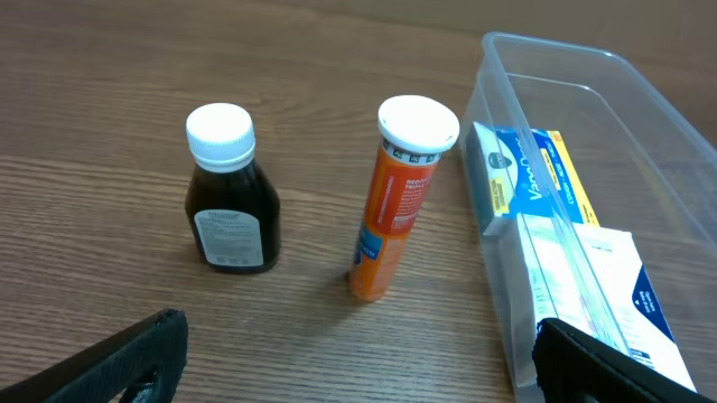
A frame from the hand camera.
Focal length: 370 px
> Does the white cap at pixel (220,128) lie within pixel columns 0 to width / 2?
yes
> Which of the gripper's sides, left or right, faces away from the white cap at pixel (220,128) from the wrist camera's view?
right
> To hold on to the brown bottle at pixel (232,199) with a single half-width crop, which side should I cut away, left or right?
right
